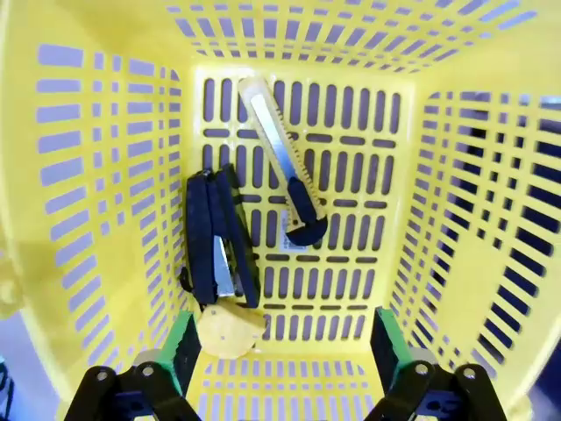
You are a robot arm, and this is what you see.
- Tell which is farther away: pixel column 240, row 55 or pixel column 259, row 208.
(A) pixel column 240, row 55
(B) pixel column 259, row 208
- (B)
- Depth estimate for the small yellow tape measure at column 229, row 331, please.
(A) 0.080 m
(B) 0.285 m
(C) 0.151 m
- (B)
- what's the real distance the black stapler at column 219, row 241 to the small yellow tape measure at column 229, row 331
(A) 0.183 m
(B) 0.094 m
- (B)
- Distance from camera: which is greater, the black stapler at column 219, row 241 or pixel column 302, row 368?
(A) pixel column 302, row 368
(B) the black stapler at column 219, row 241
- (A)
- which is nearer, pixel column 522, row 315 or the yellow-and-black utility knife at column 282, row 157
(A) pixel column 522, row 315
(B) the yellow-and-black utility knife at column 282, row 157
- (A)
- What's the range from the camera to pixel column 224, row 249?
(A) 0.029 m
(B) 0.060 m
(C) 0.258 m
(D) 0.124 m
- (C)
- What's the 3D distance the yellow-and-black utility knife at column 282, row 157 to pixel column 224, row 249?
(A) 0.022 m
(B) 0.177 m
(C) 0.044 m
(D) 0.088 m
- (D)
